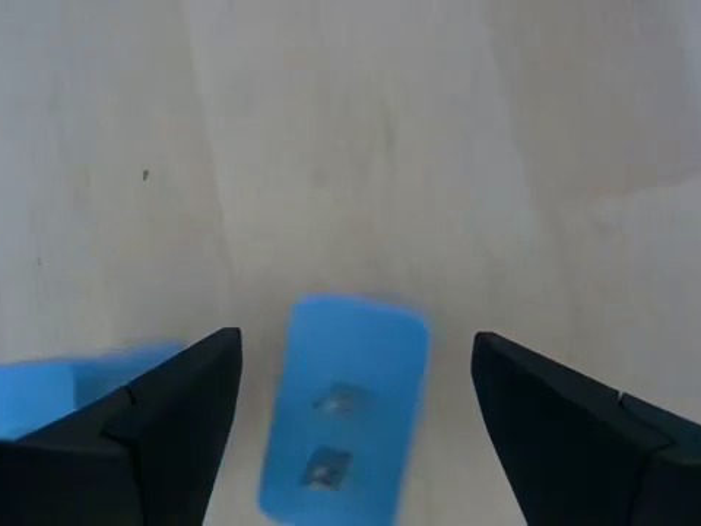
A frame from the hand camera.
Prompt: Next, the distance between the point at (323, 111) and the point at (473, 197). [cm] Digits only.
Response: 5.4

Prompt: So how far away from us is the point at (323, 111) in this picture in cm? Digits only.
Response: 15.0

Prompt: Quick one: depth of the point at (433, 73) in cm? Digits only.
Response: 14.6

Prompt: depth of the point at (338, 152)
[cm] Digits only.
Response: 14.8

